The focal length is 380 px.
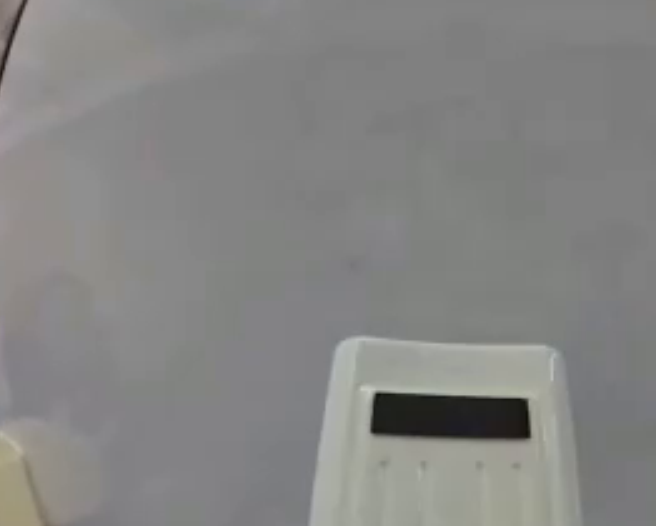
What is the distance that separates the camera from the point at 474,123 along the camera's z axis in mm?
171

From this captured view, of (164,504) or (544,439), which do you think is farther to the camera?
(164,504)

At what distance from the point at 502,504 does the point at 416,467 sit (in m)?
0.019

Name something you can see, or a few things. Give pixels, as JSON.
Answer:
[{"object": "whiteboard", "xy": [599, 78]}]

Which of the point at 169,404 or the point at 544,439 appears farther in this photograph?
the point at 169,404

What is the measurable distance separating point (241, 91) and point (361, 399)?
0.221m

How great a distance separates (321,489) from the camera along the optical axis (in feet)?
0.230

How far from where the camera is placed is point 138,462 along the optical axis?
0.247m

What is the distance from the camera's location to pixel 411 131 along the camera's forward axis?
0.600ft

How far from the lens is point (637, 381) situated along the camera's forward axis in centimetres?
10.8

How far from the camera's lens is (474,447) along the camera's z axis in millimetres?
68

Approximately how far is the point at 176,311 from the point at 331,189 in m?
0.116

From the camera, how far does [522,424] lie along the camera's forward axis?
0.220 feet

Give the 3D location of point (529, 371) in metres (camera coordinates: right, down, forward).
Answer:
(0.044, 0.023, 0.073)

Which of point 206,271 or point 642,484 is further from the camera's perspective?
point 206,271

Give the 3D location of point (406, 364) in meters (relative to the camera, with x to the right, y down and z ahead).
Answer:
(0.017, 0.023, 0.082)

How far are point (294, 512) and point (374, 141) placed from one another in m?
0.195

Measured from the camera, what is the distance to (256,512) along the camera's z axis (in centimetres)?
19.1
